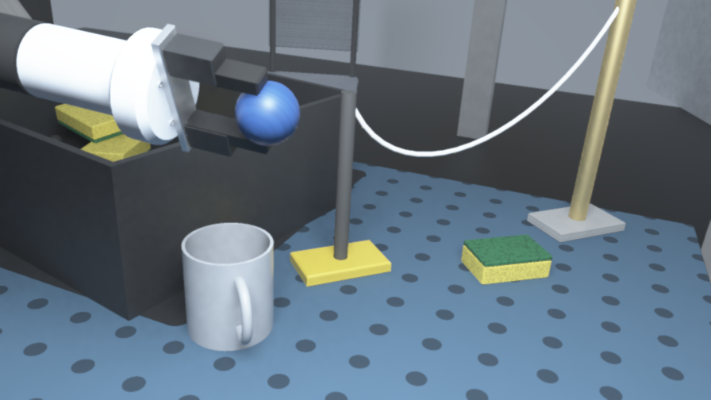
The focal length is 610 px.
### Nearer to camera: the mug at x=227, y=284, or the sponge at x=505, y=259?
The mug

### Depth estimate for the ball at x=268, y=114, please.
About 383 mm

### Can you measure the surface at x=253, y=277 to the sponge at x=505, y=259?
About 318 mm

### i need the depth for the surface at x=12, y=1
About 462 mm

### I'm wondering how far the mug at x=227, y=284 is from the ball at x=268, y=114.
About 227 mm

